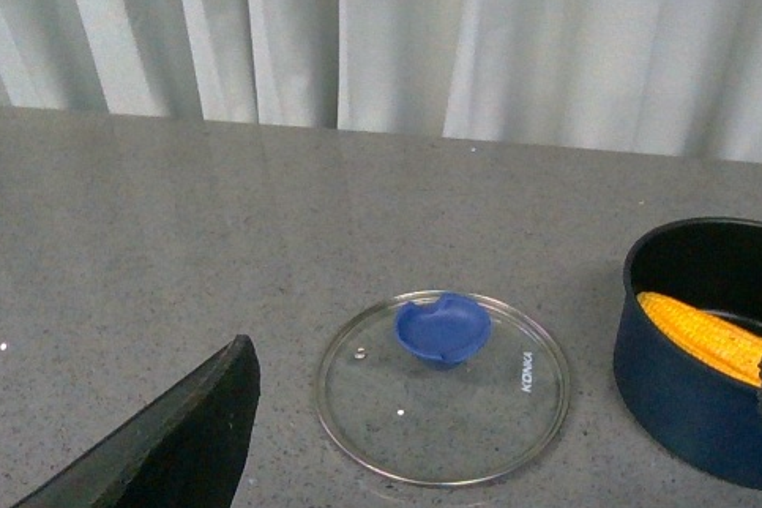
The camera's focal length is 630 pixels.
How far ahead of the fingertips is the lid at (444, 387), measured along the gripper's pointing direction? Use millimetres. 235mm
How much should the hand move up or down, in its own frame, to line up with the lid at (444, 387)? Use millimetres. down by 233mm
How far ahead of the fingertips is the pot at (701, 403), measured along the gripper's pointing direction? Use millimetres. 172mm
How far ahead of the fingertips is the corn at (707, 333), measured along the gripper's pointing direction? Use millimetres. 206mm
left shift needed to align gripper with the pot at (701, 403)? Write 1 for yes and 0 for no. 0
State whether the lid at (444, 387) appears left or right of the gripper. left
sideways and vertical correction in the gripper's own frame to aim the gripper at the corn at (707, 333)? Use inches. right by 5.6in; down by 6.4in
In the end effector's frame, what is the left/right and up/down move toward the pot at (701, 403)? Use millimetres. right by 131mm; down by 184mm
